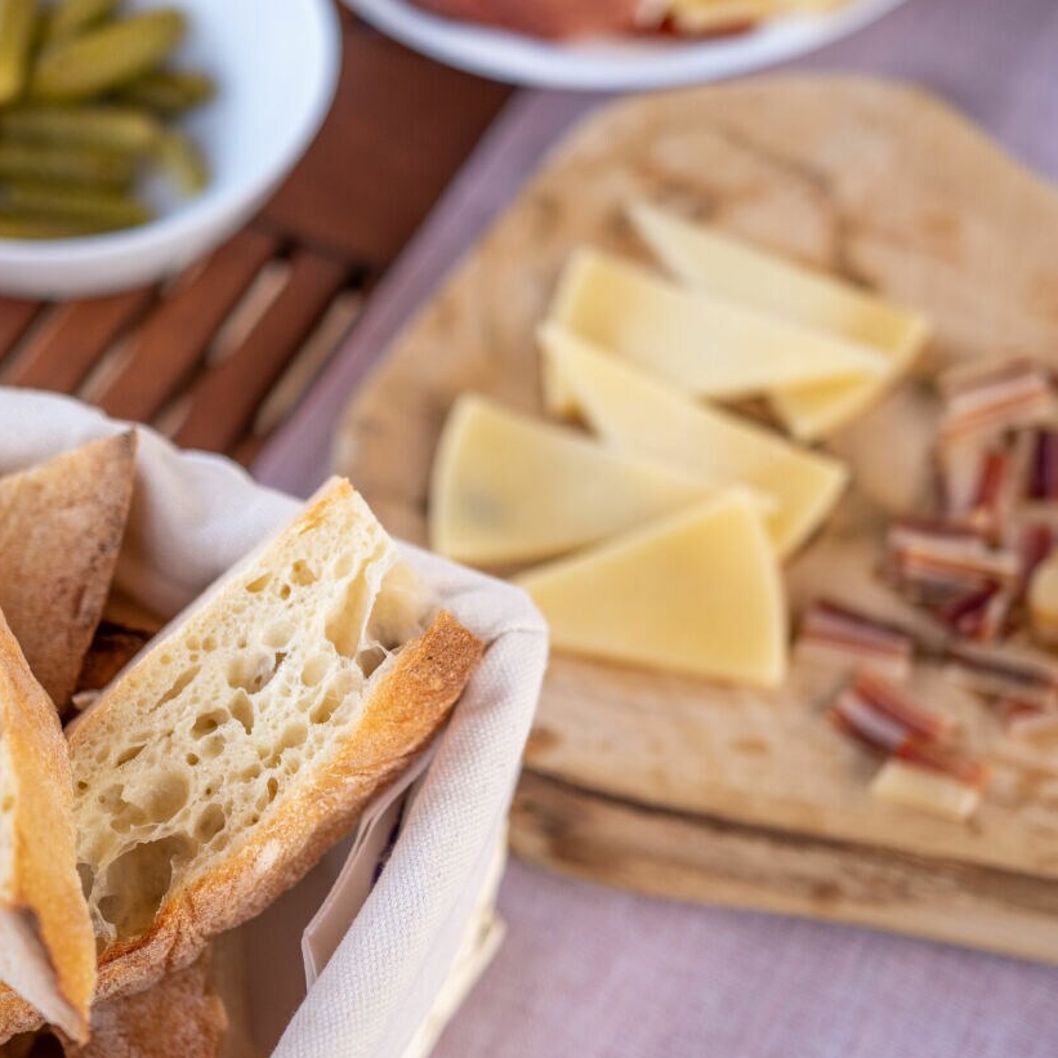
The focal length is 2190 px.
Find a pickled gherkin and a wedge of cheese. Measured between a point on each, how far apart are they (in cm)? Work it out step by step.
Pickled gherkin: pixel (81, 126), depth ≈ 58.0 cm
Wedge of cheese: pixel (693, 335), depth ≈ 59.5 cm
Offset in the image plane ≈ 17.3 cm
Depth offset = 59.5 - 58.0 = 1.5 cm
Straight-line distance = √(offset in the image plane² + depth offset²) = √(17.3² + 1.5²) = 17.4 cm
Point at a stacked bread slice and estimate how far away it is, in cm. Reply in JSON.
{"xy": [179, 790], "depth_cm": 43.3}
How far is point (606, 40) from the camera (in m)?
0.637
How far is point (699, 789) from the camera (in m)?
0.533
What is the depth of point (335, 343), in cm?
61.1
